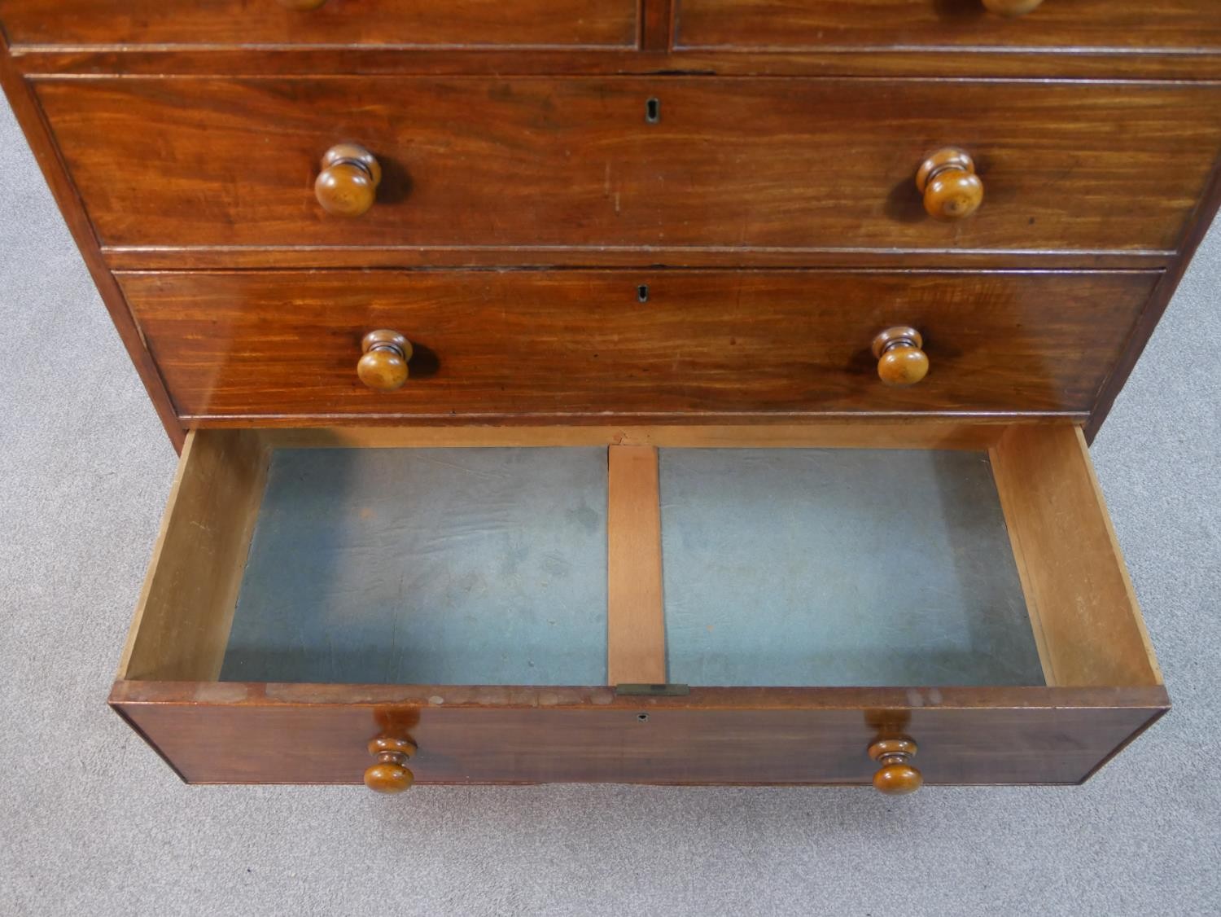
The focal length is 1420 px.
Please report the distance between the lens and the open drawer near (639, 606). Use feet.

About 4.6 feet.

longest dimension the open drawer near (639, 606)
Use feet.

About 3.2 feet.

